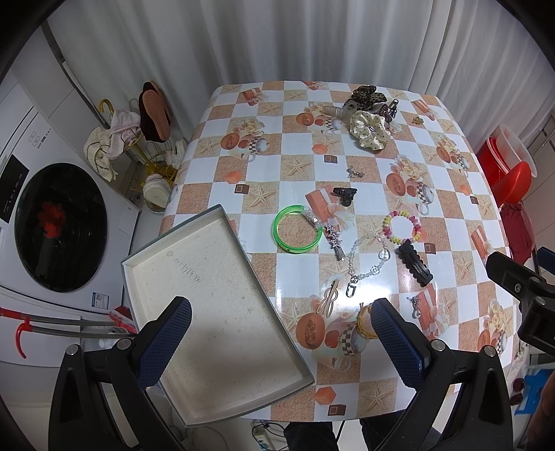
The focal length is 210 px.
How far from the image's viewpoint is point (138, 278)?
0.32 meters

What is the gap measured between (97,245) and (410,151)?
1139mm

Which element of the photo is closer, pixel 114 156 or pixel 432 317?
pixel 432 317

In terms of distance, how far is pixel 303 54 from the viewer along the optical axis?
549 millimetres

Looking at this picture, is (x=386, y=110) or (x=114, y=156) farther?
(x=114, y=156)

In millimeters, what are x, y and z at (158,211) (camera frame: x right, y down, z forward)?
(-650, -136, 1010)

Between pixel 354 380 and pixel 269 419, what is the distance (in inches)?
5.37

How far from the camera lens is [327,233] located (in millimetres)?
329

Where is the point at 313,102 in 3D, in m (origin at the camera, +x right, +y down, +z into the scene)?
(0.085, -0.337, 0.458)

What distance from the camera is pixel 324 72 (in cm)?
61.6

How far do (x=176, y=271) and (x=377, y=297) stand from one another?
313mm

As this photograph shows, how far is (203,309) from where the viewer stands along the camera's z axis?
11.46 inches

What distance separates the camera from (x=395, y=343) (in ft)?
0.26

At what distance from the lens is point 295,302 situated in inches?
11.61

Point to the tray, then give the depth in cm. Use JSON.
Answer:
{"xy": [222, 305], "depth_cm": 29.3}

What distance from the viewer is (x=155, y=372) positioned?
0.07 meters

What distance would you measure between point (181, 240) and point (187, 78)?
0.71 metres
